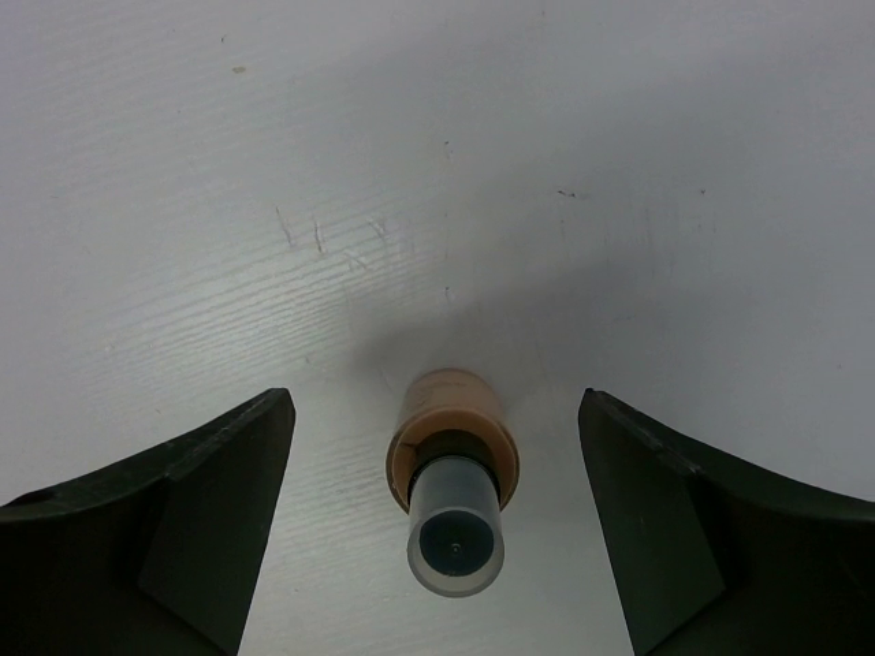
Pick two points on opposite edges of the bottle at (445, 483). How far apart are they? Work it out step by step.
True size ≈ 3.4 cm
Opposite edges: (388, 483), (516, 483)
Size in the image = 516 - 388 = 128 px
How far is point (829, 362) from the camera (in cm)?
19.2
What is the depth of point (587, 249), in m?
0.188
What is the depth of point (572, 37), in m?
0.180
